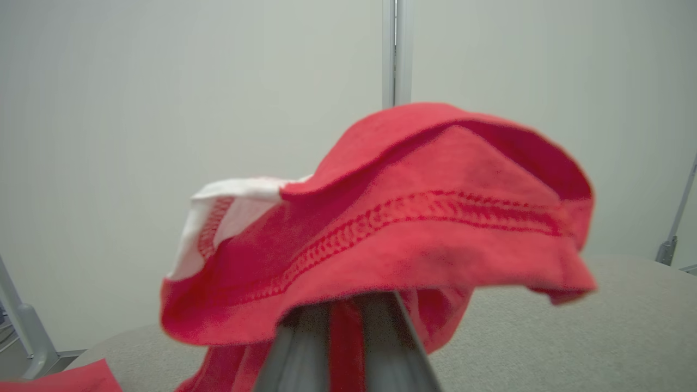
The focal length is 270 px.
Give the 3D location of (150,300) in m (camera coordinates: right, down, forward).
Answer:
(-0.541, 0.254, 0.705)

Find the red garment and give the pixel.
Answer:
(402, 239)

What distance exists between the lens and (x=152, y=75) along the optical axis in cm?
55.4

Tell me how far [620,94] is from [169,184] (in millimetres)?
1243

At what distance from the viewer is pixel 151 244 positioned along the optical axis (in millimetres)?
661

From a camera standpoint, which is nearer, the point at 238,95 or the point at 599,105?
the point at 238,95

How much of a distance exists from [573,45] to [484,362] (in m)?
0.82

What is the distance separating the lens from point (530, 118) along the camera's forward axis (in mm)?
711

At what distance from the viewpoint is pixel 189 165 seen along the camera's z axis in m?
0.62

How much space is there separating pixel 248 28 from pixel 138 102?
11.41 inches

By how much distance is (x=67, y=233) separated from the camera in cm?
61.6

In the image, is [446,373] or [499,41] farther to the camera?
[499,41]

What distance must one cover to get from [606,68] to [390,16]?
624mm

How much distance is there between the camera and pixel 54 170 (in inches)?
22.45

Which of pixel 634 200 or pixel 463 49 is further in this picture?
pixel 634 200

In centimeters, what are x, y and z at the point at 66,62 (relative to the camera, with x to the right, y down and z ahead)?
(-59.0, -30.2, 51.5)

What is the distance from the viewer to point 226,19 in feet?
1.80

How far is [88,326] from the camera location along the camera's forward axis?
2.293ft
